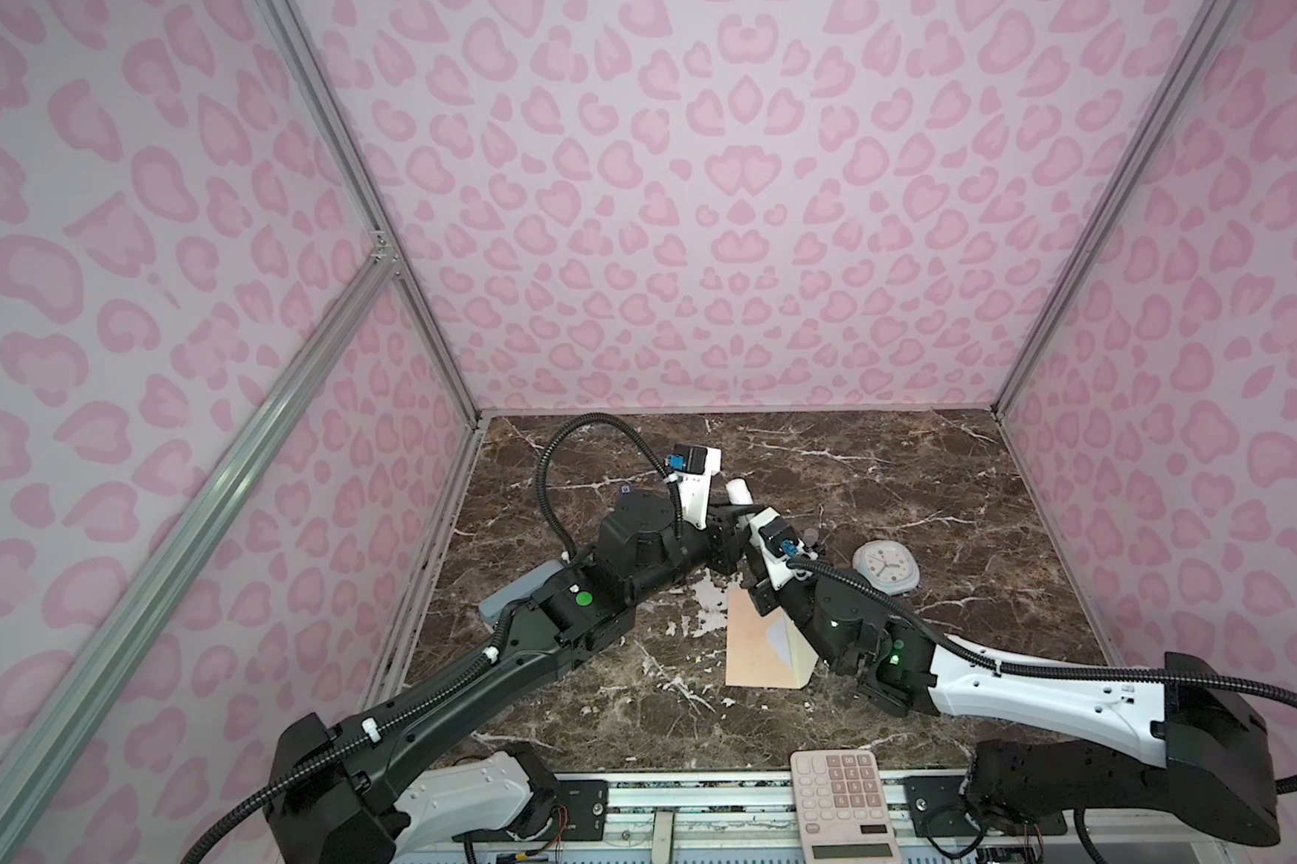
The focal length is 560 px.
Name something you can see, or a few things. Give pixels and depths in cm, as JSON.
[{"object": "diagonal aluminium frame bar", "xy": [349, 305], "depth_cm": 83.5}, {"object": "small white alarm clock", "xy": [890, 568], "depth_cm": 95.2}, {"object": "aluminium base rail", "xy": [602, 824], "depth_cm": 73.4}, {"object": "white clip on rail", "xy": [663, 821], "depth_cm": 71.5}, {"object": "pink white calculator", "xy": [844, 822], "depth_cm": 72.2}]
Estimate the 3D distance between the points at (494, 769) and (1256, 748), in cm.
70.3
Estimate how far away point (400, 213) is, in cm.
92.3
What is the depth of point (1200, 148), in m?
0.768
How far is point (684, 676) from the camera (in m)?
0.865
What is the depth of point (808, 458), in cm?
115.5
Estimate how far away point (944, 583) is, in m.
0.964
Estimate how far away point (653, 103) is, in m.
0.822
